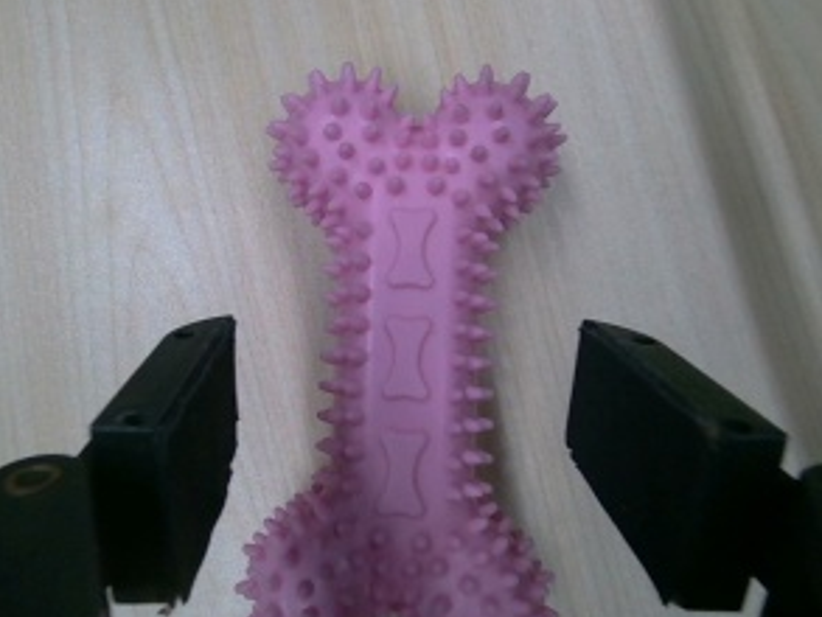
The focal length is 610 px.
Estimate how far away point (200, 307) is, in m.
0.14
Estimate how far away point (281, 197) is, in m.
0.15
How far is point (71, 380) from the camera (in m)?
0.14
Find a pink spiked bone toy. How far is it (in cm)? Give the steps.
Pixel: (396, 545)
Edge pixels: (396, 614), (405, 115)
Apparent span = √((405 - 396)² + (614 - 115)²) = 499 px
True span ≈ 9.3 cm
Depth = focal length × true span / apparent span = 610 × 9.3 / 499 = 11.4 cm
